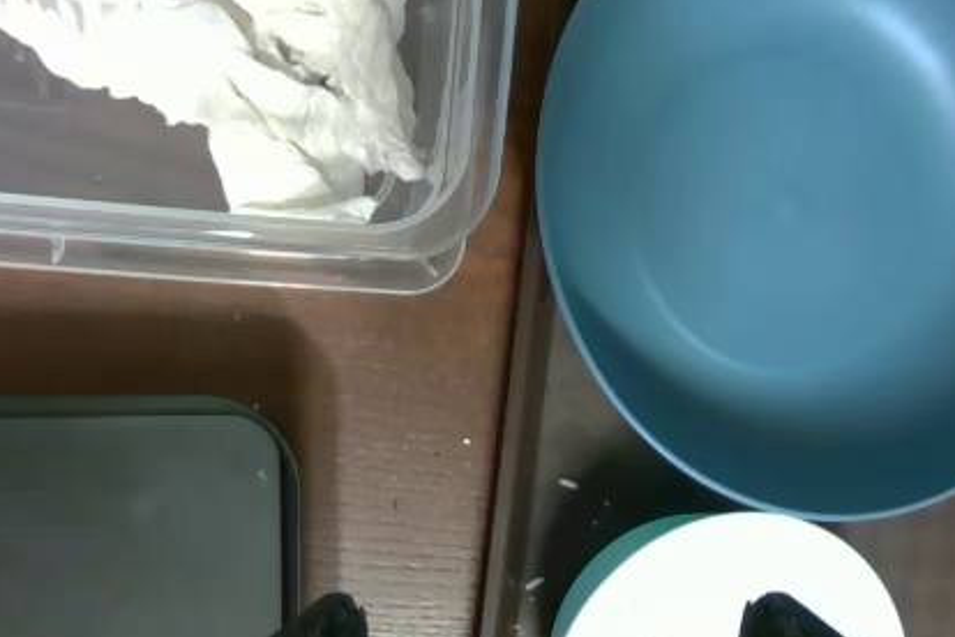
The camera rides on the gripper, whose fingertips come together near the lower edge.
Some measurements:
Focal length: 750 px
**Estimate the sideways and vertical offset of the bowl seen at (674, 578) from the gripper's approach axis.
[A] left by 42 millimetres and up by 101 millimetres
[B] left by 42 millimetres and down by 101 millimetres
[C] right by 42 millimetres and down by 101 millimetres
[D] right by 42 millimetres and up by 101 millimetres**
[C]

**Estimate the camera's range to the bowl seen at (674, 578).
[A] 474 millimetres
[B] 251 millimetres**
[B]

